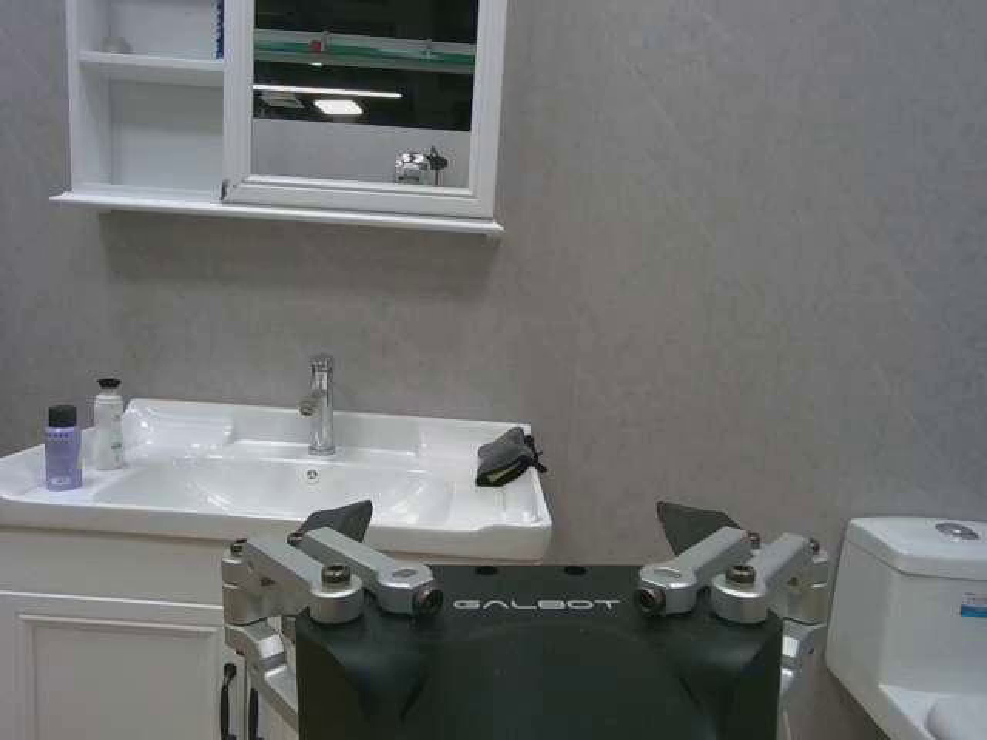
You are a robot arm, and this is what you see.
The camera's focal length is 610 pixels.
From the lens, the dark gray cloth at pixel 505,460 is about 100.3 centimetres away.
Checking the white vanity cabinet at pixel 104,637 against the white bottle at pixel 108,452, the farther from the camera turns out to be the white bottle.
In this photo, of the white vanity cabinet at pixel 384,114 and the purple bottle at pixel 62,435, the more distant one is the white vanity cabinet.
